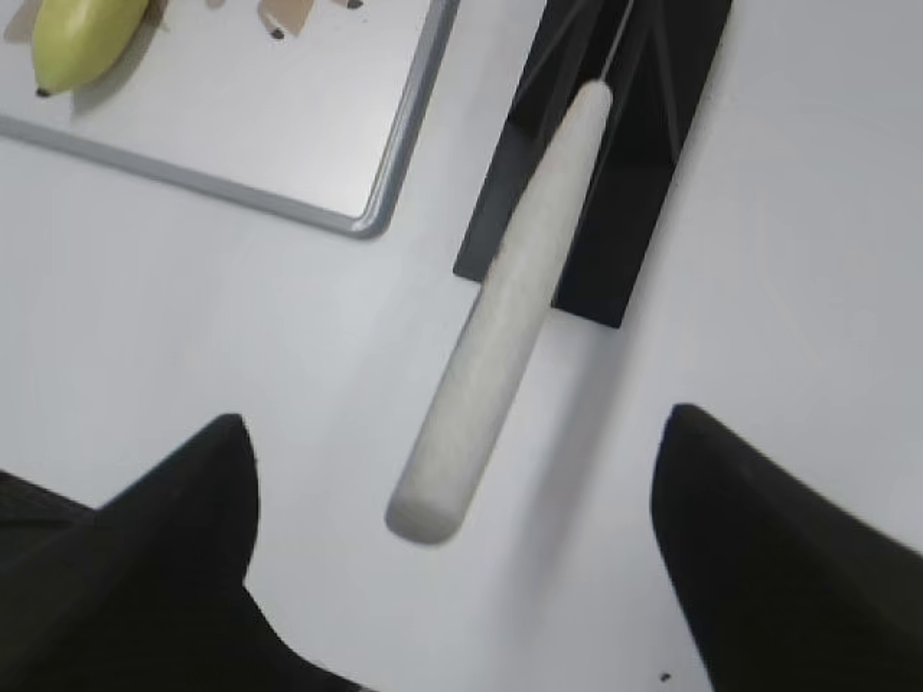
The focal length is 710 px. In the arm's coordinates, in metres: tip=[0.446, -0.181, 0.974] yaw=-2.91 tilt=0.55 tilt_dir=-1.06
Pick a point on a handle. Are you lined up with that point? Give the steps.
Handle: pixel (485, 371)
Spot straight below the gripper: (487, 444)
Offset right in the picture ≈ 0.000 m
Offset up in the picture ≈ 0.017 m
Picture right, in the arm's axes = (cos(yaw), sin(yaw)) = (cos(-2.91), sin(-2.91)) = (-0.973, -0.230)
Picture up, in the arm's axes = (-sin(yaw), cos(yaw)) = (0.230, -0.973)
Move = offset right × picture right + offset up × picture up = 0.000 × (-0.973, -0.230) + 0.017 × (0.230, -0.973) = (0.004, -0.017) m
New position = tip + move = (0.446, -0.181) + (0.004, -0.017) = (0.450, -0.198) m
Distance to move = √(0.004² + (-0.017)²) = 0.017 m
Lined up (within 0.02 m)? 0.017 < 0.02, so yes
